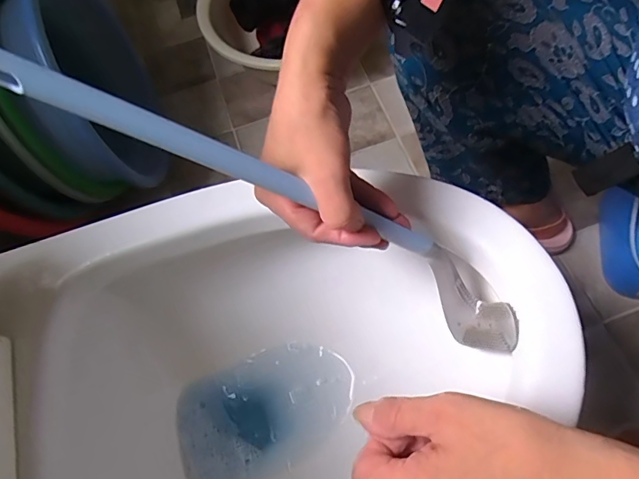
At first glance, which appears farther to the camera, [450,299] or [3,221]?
[3,221]

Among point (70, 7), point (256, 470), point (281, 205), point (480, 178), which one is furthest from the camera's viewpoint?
point (70, 7)

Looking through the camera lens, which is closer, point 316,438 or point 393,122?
point 316,438

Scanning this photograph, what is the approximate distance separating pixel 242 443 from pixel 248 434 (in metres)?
0.01

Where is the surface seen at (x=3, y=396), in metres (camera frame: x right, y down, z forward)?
(-0.241, 0.120, 0.364)

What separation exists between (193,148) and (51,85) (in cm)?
7.1

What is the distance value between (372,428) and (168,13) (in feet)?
3.96

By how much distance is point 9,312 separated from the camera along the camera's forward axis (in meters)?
0.38

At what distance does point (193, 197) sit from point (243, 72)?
0.66 m

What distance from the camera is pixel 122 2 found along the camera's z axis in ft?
3.67

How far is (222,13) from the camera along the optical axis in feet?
3.15

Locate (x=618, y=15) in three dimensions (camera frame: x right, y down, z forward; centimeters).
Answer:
(27.0, -20.2, 40.2)

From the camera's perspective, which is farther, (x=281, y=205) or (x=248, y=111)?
(x=248, y=111)

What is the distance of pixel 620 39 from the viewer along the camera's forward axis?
39.9cm

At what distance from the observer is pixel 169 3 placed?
1.16m

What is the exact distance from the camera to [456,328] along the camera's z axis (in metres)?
0.39

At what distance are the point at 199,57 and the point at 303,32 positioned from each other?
845 millimetres

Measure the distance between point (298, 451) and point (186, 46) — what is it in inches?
36.16

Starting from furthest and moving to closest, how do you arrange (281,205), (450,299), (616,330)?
(616,330) > (450,299) > (281,205)

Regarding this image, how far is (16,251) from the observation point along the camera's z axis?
41.5 cm

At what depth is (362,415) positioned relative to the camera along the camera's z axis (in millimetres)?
264

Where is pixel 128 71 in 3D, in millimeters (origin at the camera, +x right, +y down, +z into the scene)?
(-394, -347, 965)

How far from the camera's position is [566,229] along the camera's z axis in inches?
28.93
